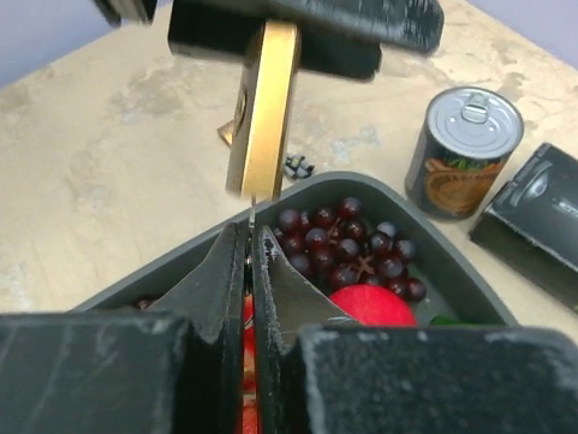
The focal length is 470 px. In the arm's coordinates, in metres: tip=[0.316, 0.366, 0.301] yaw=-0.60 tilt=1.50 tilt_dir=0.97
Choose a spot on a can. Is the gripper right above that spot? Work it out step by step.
Can: at (472, 131)
Going straight down, the gripper lands at: (248, 234)
Gap right in the image ≈ 0.162 m
Gap up in the image ≈ 0.175 m
Image right, in the arm's axes = (cos(yaw), sin(yaw)) = (cos(-0.60), sin(-0.60)) = (0.825, -0.565)
Image up, in the arm's axes = (-sin(yaw), cos(yaw)) = (0.565, 0.825)
Move = gap right × image right + gap up × image up = 0.162 × (0.825, -0.565) + 0.175 × (0.565, 0.825) = (0.233, 0.053) m
Target = tip + move = (0.316, 0.366) + (0.233, 0.053) = (0.549, 0.419) m
Distance to move = √(0.233² + 0.053²) = 0.239 m
Lined up (within 0.02 m)? 0.239 ≥ 0.02, so no
